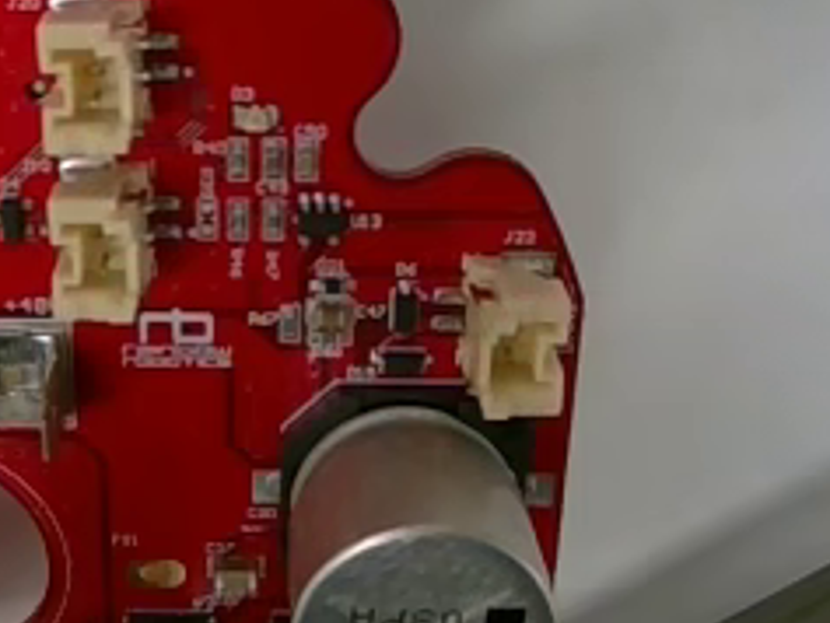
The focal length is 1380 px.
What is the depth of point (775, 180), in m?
0.12
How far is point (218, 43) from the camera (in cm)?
8.9
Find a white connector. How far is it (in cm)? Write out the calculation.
Pixel: (516, 327)
Endpoints: (516, 257), (516, 414)
Apparent size = 414 − 257 = 157 px
Actual size ≈ 1.1 cm
Depth = focal length × actual size / apparent size = 1380 × 1.1 / 157 = 9.7 cm
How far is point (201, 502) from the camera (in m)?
0.10
